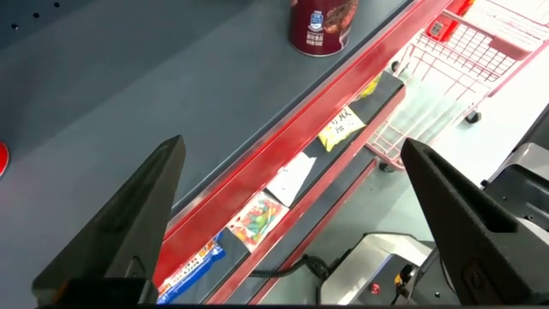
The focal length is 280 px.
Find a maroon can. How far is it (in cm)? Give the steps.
Location: (321, 18)
Endpoints: (290, 28), (349, 28)
Size in pixels = 349 - 290 = 59 px
Real size ≈ 5.8 cm
Distance = focal length × real size / size in pixels = 280 × 5.8 / 59 = 27.5 cm
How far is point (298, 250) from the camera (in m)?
1.014
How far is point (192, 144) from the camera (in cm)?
24.5
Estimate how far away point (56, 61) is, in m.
0.297
